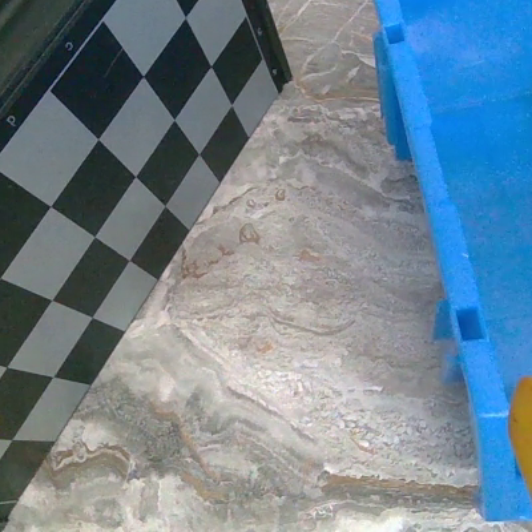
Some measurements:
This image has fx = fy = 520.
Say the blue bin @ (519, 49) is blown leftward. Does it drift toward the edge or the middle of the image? The middle.
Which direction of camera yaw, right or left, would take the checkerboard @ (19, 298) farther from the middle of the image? Right.
